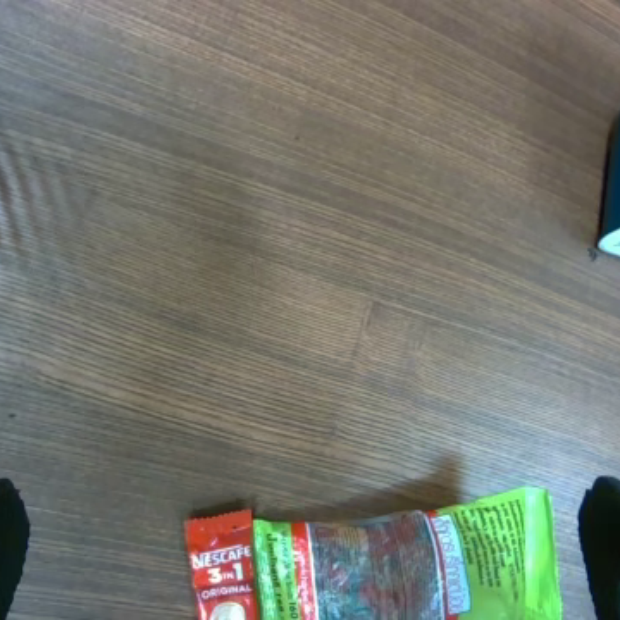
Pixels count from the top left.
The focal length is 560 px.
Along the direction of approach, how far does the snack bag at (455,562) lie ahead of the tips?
0.130 m.
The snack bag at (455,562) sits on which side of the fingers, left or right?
Right.
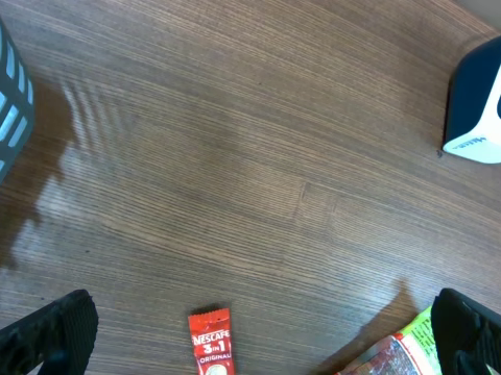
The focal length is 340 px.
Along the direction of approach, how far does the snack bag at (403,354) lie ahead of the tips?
0.162 m.
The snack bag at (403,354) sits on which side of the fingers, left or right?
Right.
